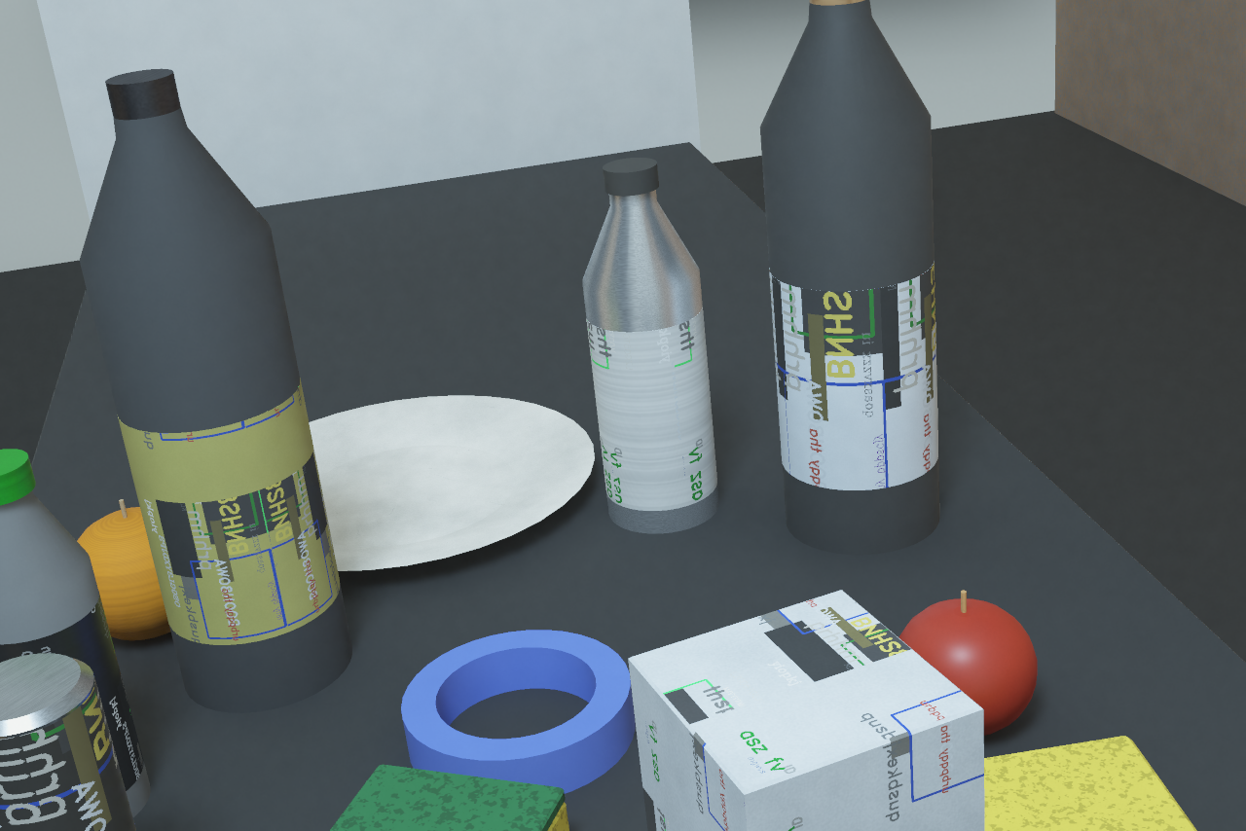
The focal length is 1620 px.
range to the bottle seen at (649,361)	89.8 cm
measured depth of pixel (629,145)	173.9 cm
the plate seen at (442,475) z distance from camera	103.4 cm
